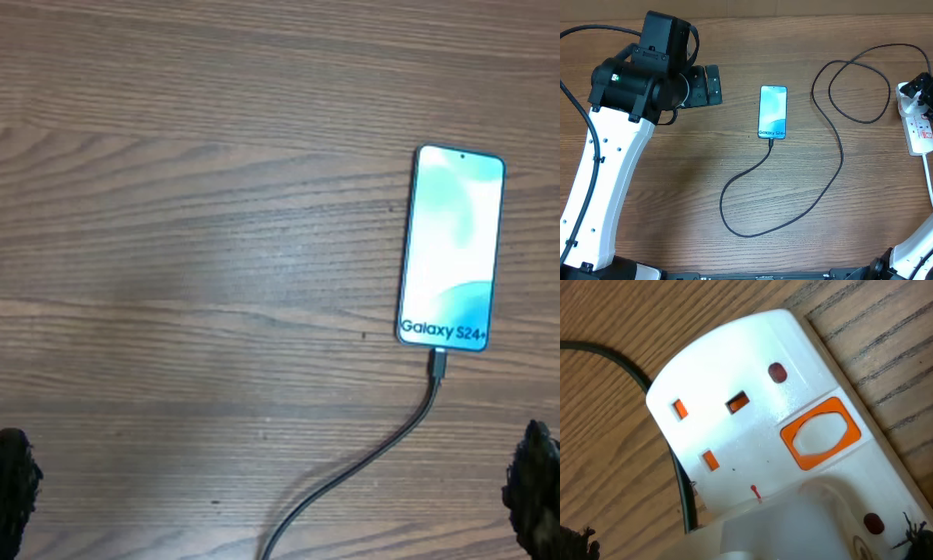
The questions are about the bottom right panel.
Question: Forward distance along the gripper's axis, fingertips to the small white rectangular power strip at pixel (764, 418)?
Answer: 2.7 cm

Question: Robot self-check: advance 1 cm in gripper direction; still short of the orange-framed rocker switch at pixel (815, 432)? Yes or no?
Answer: Yes

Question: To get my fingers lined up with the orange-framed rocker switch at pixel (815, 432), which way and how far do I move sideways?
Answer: Right: 2.0 cm

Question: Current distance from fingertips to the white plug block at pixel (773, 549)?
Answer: 1.7 cm

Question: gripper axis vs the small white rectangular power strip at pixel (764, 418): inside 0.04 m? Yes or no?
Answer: Yes

